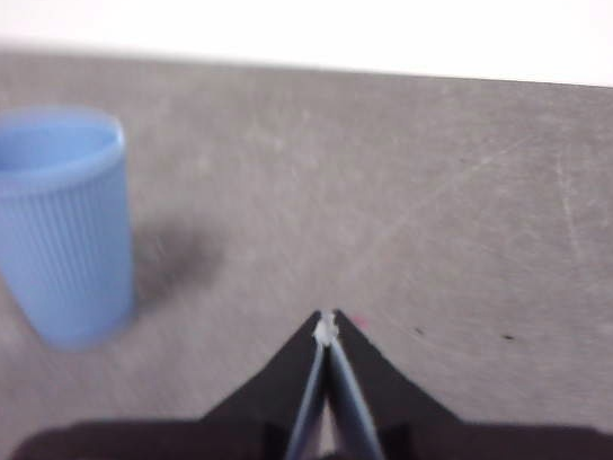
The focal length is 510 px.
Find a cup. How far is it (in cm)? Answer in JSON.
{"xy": [52, 228], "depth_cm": 23.6}
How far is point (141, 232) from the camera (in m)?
0.38
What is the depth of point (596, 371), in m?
0.28
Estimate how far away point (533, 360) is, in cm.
28.5
